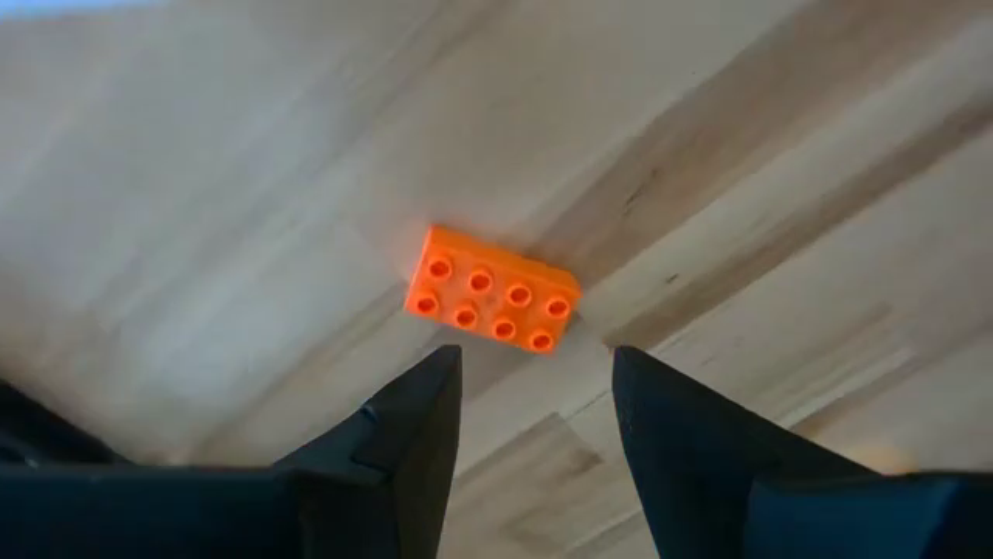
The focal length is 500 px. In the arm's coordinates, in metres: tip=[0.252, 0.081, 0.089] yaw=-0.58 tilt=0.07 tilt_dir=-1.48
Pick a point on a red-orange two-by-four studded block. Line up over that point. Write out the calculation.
Red-orange two-by-four studded block: at (484, 289)
Going straight down, the gripper lands at: (516, 236)
Error right in the image: about -0.013 m
Error up in the image: about -0.015 m
Image right, in the arm's axes = (cos(yaw), sin(yaw)) = (cos(-0.58), sin(-0.58)) = (0.836, -0.548)
Image up, in the arm's axes = (-sin(yaw), cos(yaw)) = (0.548, 0.836)
Move = error right * image right + error up * image up = -0.013 * (0.836, -0.548) + (-0.015) * (0.548, 0.836) = (-0.019, -0.005) m
New position = tip + move = (0.252, 0.081) + (-0.019, -0.005) = (0.233, 0.076) m
Distance to move = sqrt((-0.019)^2 + (-0.005)^2) = 0.01965 m
Lined up already (within 0.02 m)? 0.01965 < 0.02, so yes
